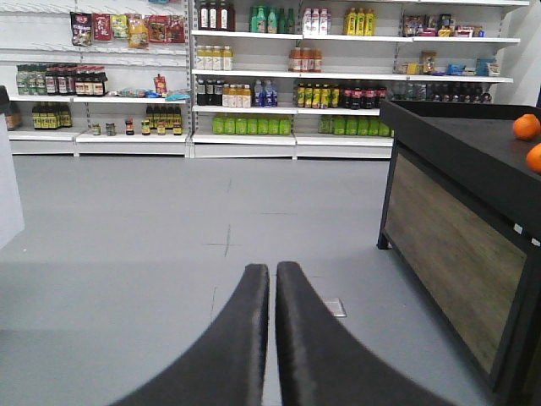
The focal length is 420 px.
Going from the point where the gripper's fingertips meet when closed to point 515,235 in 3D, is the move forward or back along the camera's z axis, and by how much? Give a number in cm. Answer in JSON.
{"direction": "forward", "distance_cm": 97.8}

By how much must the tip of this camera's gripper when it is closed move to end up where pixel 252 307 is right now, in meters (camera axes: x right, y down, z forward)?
(-0.004, -0.005, -0.030)

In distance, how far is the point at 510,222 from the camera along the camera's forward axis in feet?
3.716

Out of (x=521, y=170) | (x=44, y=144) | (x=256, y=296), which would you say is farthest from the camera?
(x=44, y=144)

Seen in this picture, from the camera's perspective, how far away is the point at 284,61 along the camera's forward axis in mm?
3828

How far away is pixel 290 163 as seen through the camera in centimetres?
362.6

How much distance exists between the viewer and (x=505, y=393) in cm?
114.4

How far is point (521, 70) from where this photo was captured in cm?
381.5

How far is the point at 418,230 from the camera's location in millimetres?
1739

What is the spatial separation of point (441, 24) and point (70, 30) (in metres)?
3.201

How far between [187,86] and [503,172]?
3229mm

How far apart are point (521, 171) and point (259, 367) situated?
1.110 metres

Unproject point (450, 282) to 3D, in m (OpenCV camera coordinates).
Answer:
(0.634, 0.326, 1.475)

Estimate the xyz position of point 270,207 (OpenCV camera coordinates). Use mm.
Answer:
(15, 116, 2703)

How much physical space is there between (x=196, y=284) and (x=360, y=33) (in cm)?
269.1

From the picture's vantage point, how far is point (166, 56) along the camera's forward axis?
12.262 feet

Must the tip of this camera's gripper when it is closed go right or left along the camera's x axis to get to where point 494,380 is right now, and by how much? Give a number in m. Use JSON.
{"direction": "right", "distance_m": 0.635}

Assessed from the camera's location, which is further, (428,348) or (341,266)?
(341,266)

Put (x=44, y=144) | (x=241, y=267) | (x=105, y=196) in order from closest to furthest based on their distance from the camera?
(x=241, y=267), (x=105, y=196), (x=44, y=144)

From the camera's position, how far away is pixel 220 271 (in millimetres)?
1962

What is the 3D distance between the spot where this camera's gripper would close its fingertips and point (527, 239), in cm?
113.9

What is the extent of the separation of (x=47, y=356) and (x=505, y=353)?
141.2 centimetres

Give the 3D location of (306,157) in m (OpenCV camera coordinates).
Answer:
(0.341, -0.288, 3.774)

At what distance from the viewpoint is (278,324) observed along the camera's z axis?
105 mm

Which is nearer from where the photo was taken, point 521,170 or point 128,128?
point 521,170

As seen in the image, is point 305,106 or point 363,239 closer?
point 363,239

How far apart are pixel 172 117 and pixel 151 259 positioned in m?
1.963
